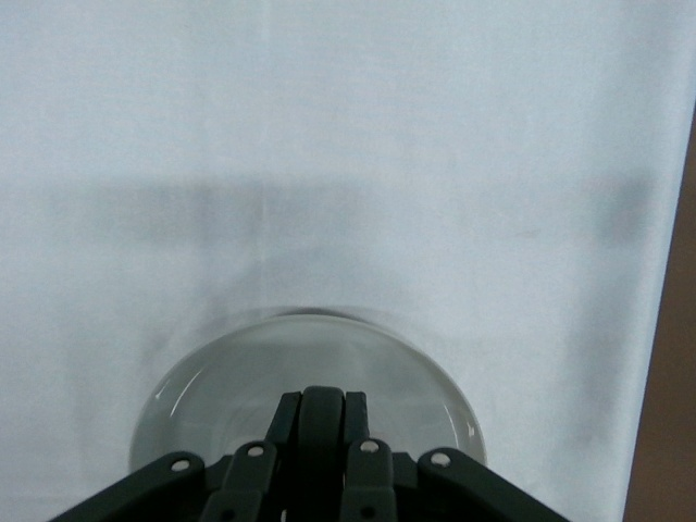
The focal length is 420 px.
<question>How far are the spot at 214,179 and the spot at 454,302 from each other? Answer in meters. Leave out the unit.</question>
<answer>0.133</answer>
<question>Does the camera see the spot at 629,506 from a shorter distance than the spot at 214,179? Return a boolean.</question>
<answer>false</answer>
<question>At what distance from the camera does the spot at 415,270 appear? Answer in meters. Leave out the unit.</question>
<answer>0.211</answer>
